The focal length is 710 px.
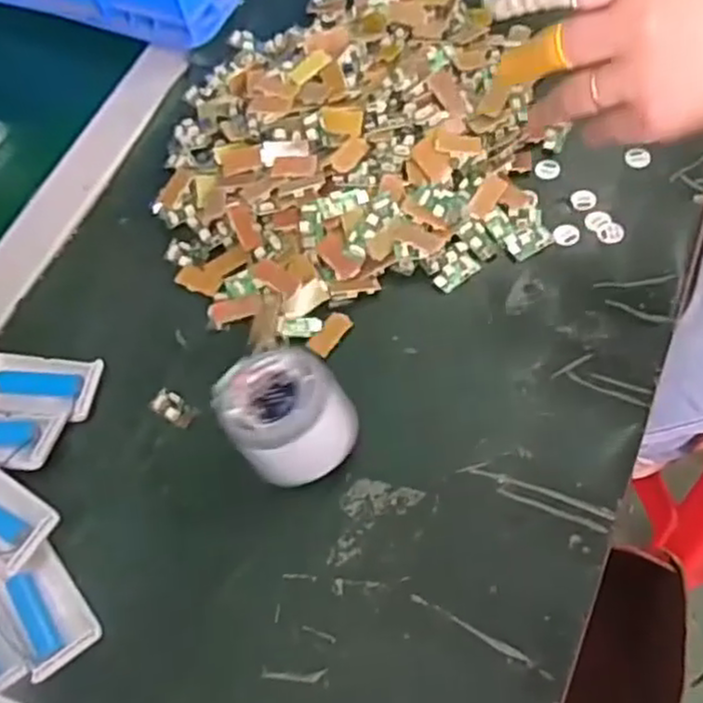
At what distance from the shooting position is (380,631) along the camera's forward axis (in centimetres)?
35.3

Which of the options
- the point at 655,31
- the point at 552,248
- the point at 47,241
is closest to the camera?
the point at 655,31

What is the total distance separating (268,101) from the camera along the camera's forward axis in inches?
21.05

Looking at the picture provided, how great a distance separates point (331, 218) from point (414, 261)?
6.0 cm

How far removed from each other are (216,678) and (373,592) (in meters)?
0.09

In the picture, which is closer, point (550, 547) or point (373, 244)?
point (550, 547)

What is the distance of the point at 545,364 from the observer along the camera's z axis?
0.42 metres

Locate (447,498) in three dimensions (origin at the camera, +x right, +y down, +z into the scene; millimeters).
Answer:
(55, 84, 386)

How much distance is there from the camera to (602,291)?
0.45 metres

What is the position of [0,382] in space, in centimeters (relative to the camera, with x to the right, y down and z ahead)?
(-21.0, 2.3, 45.0)

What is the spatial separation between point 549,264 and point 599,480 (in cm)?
15.4

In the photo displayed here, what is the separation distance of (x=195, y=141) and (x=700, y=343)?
17.35 inches

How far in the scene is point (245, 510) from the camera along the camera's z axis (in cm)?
40.1

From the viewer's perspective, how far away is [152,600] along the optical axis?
38.2 centimetres

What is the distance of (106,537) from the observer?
0.40m

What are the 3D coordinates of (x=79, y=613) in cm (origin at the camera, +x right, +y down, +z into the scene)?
(-14.7, 14.4, 38.0)

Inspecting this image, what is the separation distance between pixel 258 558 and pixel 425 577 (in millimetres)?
94

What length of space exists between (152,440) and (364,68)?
297 mm

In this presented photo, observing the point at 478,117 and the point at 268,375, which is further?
the point at 478,117

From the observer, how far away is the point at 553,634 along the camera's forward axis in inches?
13.34

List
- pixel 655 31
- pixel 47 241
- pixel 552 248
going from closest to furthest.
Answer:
pixel 655 31 → pixel 552 248 → pixel 47 241

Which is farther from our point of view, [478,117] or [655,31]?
[478,117]

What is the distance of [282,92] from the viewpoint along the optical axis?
0.54 meters
